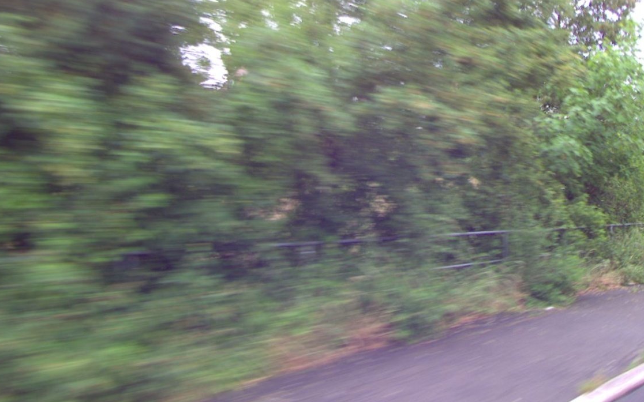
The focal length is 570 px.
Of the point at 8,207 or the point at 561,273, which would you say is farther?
the point at 561,273

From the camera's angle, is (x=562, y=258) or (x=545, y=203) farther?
(x=545, y=203)

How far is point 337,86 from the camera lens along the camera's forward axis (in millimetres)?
6495

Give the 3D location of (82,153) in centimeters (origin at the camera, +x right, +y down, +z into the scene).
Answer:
(-187, -36, 466)

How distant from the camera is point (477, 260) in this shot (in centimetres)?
893

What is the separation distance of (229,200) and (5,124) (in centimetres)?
196

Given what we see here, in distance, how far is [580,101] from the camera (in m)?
11.4

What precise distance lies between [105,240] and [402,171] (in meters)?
4.41

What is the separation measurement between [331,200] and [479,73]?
2327mm

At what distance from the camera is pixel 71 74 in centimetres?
474

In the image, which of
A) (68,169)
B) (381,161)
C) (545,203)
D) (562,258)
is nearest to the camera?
(68,169)

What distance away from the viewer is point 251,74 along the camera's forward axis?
508 centimetres

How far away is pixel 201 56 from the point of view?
6295 millimetres

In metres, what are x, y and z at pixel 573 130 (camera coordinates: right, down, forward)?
(4.56, -1.23, 10.03)

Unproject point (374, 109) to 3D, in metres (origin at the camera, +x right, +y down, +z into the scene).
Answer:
(0.56, -0.91, 5.93)

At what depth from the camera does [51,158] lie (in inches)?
162

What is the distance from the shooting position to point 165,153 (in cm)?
461

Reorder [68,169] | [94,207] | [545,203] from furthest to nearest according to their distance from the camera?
[545,203] → [94,207] → [68,169]

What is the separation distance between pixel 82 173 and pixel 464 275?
556 centimetres

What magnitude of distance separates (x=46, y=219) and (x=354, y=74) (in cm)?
321

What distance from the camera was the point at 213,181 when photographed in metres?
5.23

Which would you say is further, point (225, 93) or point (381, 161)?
point (381, 161)

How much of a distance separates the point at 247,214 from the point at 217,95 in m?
1.51
